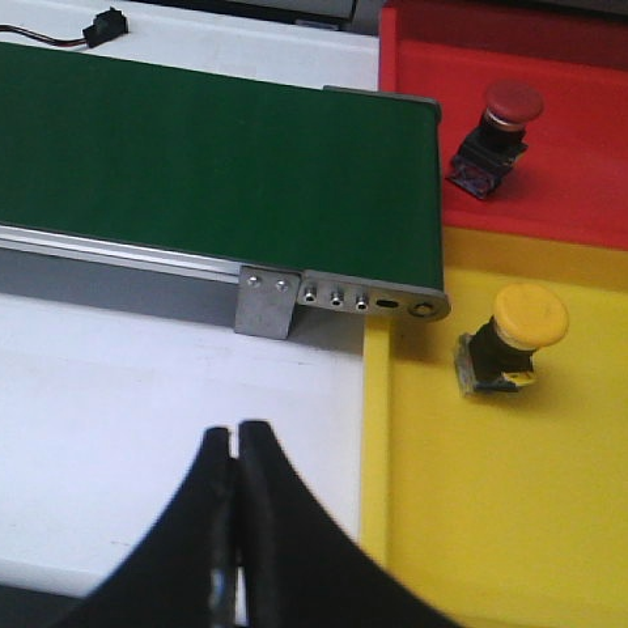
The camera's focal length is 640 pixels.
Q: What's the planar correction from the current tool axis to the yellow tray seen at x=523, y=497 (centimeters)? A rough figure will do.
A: Shift 15 cm right and 15 cm down.
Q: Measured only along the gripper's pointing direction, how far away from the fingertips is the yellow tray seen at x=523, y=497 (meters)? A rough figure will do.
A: 0.20 m or so.
